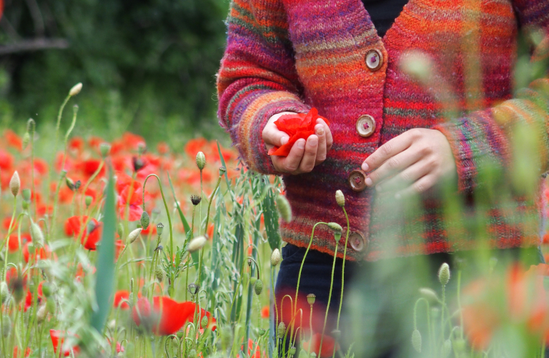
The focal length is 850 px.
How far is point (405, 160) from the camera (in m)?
1.048
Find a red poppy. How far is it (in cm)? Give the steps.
Location: (166, 315)
Endpoints: (132, 313), (214, 318)
Apparent size = √((214 - 132)² + (318 - 313)²) = 82 px
Physical size ≈ 8.5 cm
Distance from the camera = focal length · physical size / apparent size = 850 · 8.5 / 82 = 88.1 cm
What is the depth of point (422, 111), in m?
1.158
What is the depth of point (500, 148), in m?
1.083
